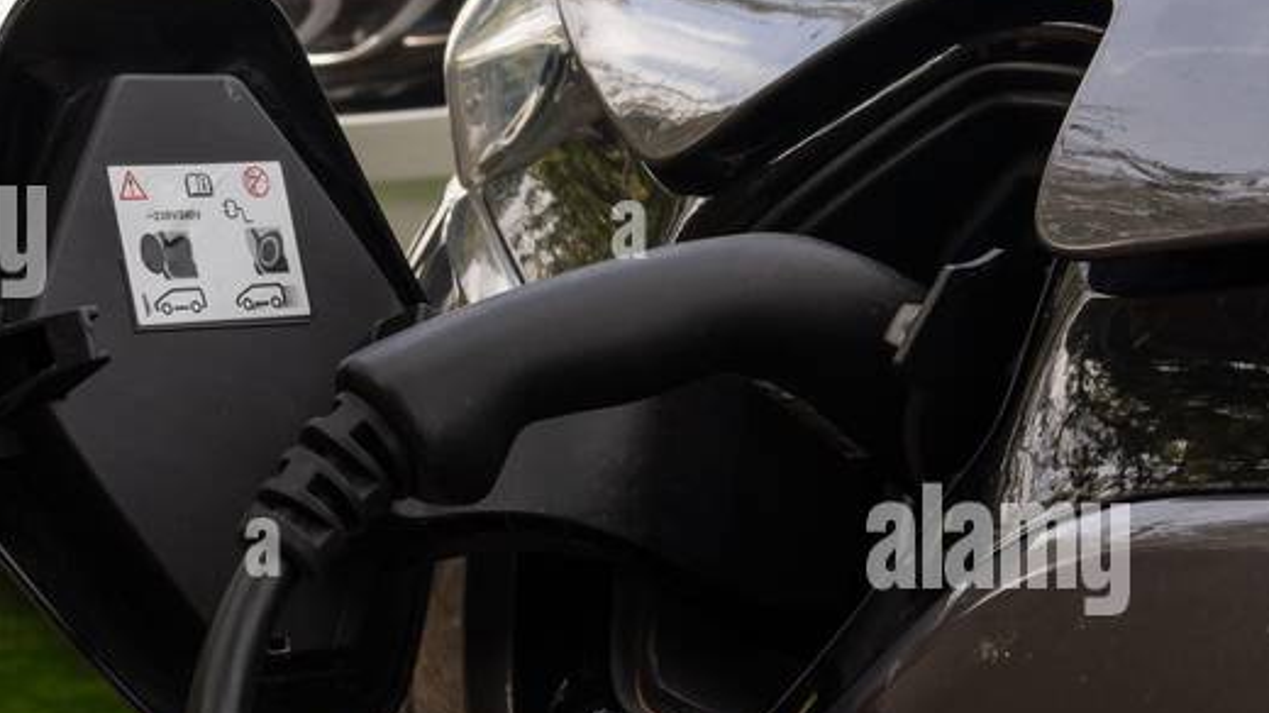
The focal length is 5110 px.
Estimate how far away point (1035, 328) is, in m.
1.38
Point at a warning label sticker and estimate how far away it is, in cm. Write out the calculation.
Position in the image: (206, 242)
Opposite edges: (108, 184), (301, 296)
Span in pixels = sqrt((301 - 108)^2 + (296 - 184)^2) = 223 px
Physical span: about 6.4 cm
Depth = focal length * physical span / span in pixels = 5110 * 6.4 / 223 = 146.7 cm
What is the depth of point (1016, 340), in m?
1.40
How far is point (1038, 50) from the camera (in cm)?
143.2
